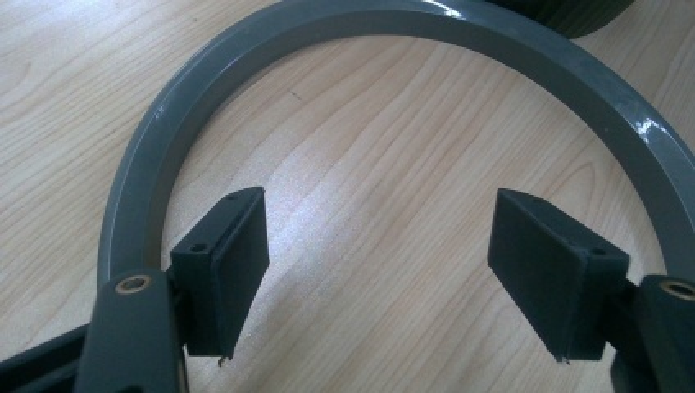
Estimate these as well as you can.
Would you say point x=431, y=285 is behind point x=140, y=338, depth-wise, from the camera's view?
yes
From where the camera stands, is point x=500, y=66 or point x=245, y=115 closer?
point x=245, y=115
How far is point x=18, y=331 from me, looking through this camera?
12.5 centimetres
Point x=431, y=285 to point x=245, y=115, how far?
11.6 centimetres
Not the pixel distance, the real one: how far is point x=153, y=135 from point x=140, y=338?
10.8 centimetres
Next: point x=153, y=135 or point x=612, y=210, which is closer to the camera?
point x=153, y=135
